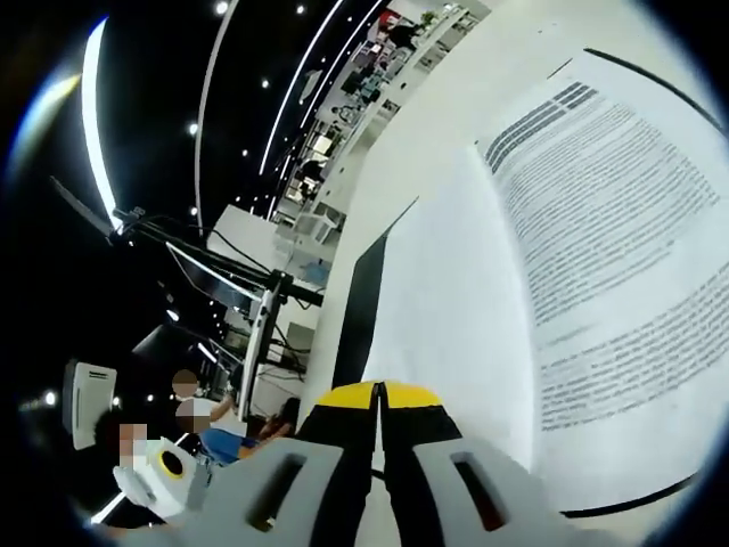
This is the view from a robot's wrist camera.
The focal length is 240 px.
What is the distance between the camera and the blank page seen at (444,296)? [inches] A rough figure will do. Maybe 7 in.
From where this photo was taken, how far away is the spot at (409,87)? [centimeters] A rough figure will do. Close to 160 cm.
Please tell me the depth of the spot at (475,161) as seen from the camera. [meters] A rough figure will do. Maybe 0.20 m.
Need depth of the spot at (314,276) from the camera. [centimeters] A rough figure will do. Maybe 376 cm.
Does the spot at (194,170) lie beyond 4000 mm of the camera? no
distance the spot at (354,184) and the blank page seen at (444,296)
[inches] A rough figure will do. They're about 99 in apart.
